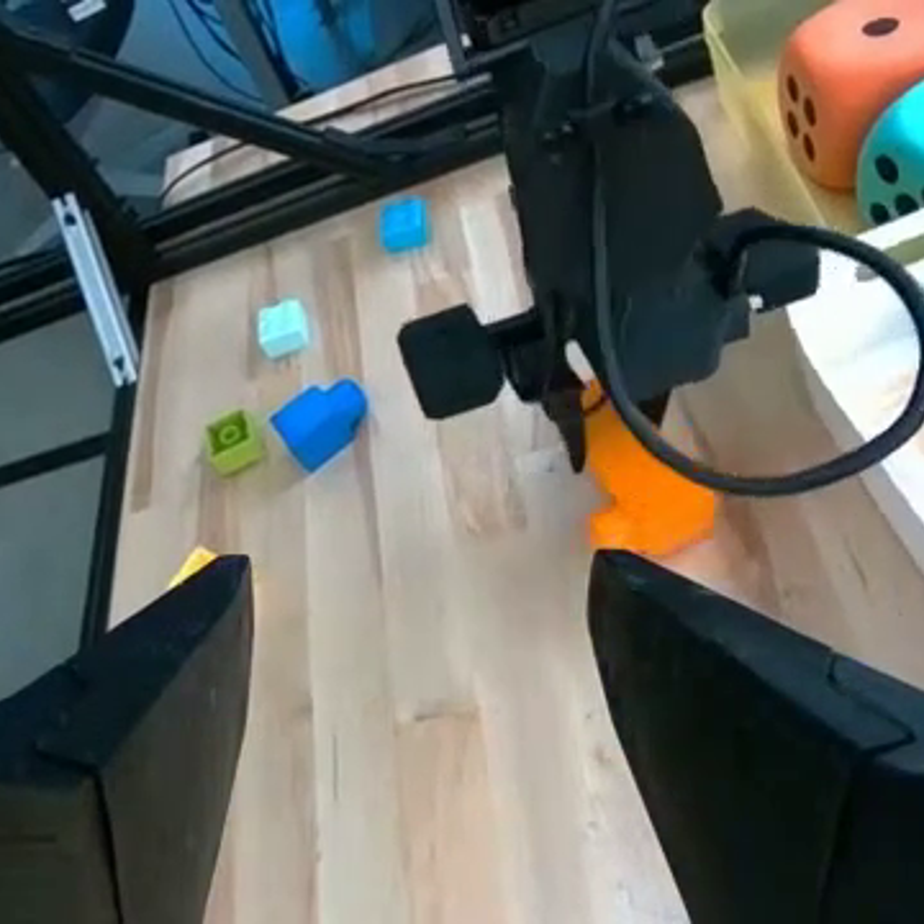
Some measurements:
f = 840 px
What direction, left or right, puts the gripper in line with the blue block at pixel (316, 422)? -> Left.
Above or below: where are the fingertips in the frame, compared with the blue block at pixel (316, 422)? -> Below.
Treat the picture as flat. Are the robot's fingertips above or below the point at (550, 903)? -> Above.
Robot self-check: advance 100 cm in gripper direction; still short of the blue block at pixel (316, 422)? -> Nope.
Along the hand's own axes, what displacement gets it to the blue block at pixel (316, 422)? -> 3.9 cm to the left, 10.7 cm down, 40.1 cm forward.
